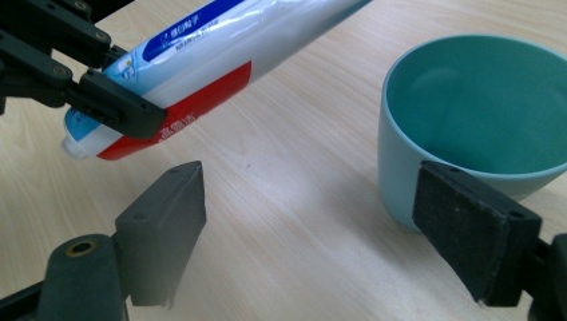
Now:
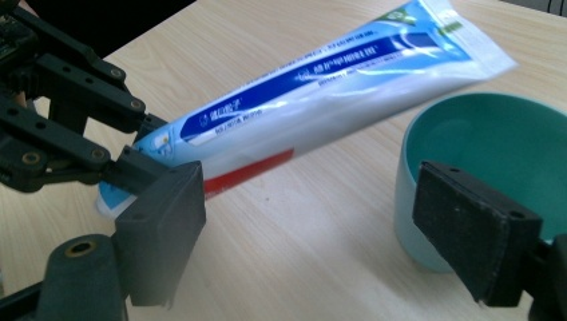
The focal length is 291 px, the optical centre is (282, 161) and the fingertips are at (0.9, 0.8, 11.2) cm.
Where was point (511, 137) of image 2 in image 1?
[500, 85]
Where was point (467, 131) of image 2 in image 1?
[453, 81]
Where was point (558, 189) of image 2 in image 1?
[545, 136]
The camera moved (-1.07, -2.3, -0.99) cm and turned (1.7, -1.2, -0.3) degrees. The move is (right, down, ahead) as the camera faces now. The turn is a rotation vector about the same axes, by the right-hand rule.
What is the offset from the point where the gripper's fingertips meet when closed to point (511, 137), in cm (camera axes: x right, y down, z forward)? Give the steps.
In image 1: (500, 85)
Lens distortion: small
Corrected for the turn = (500, 85) rotated by (-1.7, 1.2, 0.3) degrees = (508, 94)
Shift in y = 94 − 137 = -43 px
Pixels from centre = 94 − 161 = -67 px
Depth = (focal length × move down − pixels from centre × move ahead) ÷ shift = (291 × (-2.3) − (-67) × (-0.99)) ÷ (-43) = (-669.3 − 66.33) ÷ (-43) = -735.63 ÷ (-43) = 17.1 cm
Right of the camera = (x − centre x) × depth ÷ focal length = (511 − 282) × 17.1 ÷ 291 = 13.5 cm
Down from the camera = (y − centre y) × depth ÷ focal length = (137 − 161) × 17.1 ÷ 291 = -1.4 cm
From the fingertips = (right, down, depth) − fingertips = (13.5, -1.4, 17.1) − (0.9, 0.8, 11.2) = (12.6, -2.2, 5.9) cm
Between the fingers? no
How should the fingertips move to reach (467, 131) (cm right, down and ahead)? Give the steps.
In image 1: (453, 81)
Lens distortion: small
Corrected for the turn = (453, 81) rotated by (-1.7, 1.2, 0.3) degrees = (460, 90)
Shift in y = 90 − 131 = -41 px
Pixels from centre = 90 − 161 = -71 px
Depth = (focal length × move down − pixels from centre × move ahead) ÷ shift = (291 × (-2.3) − (-71) × (-0.99)) ÷ (-41) = (-669.3 − 70.29) ÷ (-41) = -739.59 ÷ (-41) = 18.0 cm
Right of the camera ≈ 11.6 cm
Down from the camera ≈ -1.8 cm
From the fingertips = (right, down, depth) − fingertips = (11.6, -1.8, 18.0) − (0.9, 0.8, 11.2) = (10.7, -2.6, 6.8) cm
Between the fingers? no
